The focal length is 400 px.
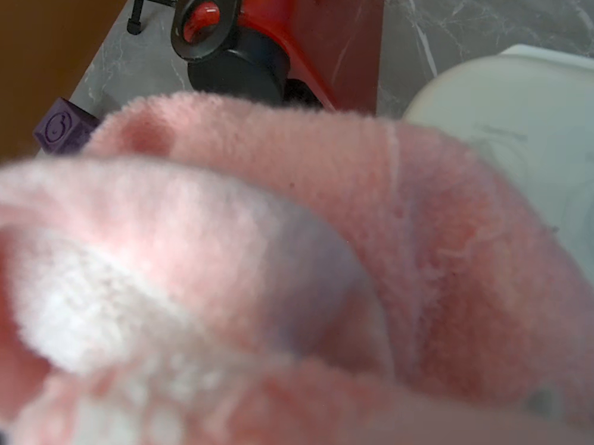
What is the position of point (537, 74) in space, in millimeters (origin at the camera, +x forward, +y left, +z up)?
(119, -74, 43)

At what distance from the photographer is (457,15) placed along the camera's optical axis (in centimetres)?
38.4

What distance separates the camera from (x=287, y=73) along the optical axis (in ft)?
0.84

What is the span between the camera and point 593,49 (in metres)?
0.33

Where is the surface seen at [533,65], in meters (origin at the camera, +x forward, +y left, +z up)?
(0.122, -0.074, 0.046)

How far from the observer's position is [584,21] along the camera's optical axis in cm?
34.0

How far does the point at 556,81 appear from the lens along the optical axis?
0.382 feet

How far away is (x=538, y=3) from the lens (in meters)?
0.36

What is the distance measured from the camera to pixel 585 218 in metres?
0.10

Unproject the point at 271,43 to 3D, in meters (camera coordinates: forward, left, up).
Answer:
(0.237, 0.015, 0.101)

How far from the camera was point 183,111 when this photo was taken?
80 millimetres

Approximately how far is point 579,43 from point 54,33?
0.61m

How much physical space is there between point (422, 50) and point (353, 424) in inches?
15.77

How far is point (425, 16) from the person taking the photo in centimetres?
39.6
